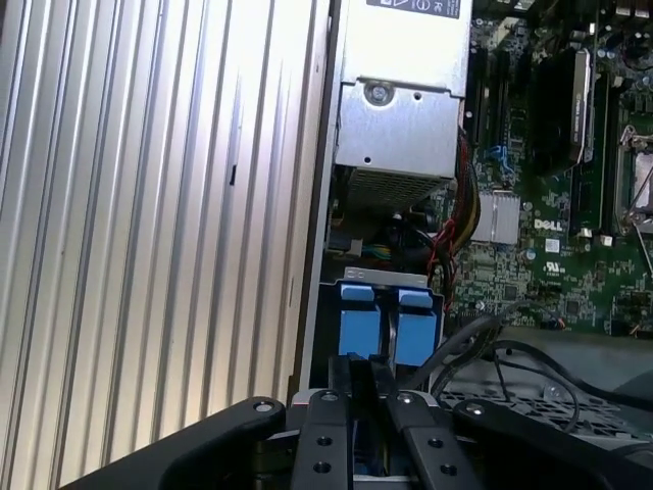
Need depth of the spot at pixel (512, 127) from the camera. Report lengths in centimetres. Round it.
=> Approx. 36 cm
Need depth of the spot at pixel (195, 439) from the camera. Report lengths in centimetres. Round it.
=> Approx. 9 cm
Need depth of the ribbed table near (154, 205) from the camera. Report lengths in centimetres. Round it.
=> Approx. 35 cm
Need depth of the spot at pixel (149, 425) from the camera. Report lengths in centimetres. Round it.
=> Approx. 34 cm
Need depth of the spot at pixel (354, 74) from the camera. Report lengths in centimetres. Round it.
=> Approx. 20 cm
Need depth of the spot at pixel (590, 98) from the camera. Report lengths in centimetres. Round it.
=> Approx. 29 cm
